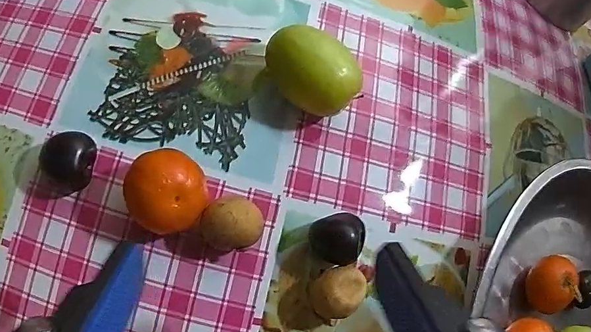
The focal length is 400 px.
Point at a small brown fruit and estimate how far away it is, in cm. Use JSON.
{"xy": [340, 292], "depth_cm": 16.0}
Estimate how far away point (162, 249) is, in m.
0.176
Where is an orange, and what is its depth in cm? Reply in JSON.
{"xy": [166, 192], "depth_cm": 15.6}
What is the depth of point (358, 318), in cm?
17.9
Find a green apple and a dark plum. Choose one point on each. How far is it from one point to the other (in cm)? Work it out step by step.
Green apple: at (314, 78), depth ≈ 18.1 cm
Dark plum: at (337, 238), depth ≈ 16.9 cm
Gap across the image ≈ 7.1 cm
Depth gap = 18.1 - 16.9 = 1.2 cm
Total distance = √(gap across the image² + depth gap²) = √(7.1² + 1.2²) = 7.2 cm
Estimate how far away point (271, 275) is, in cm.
18.0
